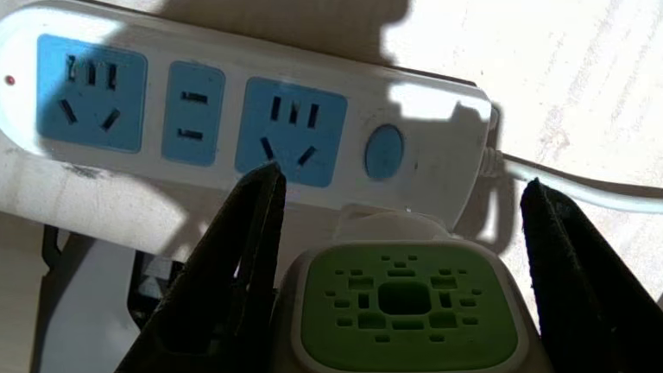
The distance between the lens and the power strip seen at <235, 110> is 19 centimeters.
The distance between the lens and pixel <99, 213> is 24 centimeters.
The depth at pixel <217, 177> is 20 centimeters.
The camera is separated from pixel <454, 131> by 19 centimeters.
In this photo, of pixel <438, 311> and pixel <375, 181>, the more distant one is pixel <375, 181>.
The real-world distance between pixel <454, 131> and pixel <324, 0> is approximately 7 centimeters.
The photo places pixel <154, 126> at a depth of 19 centimeters.
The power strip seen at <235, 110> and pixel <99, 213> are 9 centimeters apart.
